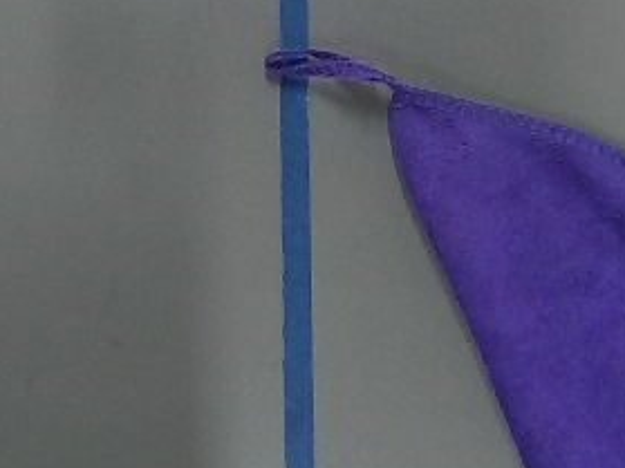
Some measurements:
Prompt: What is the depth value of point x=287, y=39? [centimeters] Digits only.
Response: 36.1

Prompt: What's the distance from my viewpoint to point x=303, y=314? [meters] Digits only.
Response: 0.364

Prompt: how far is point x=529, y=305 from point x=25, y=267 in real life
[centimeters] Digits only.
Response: 17.3

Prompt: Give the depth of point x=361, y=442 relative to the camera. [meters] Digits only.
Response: 0.366

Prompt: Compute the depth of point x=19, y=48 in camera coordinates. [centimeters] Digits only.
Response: 35.8

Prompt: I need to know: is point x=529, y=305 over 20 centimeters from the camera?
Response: Yep.

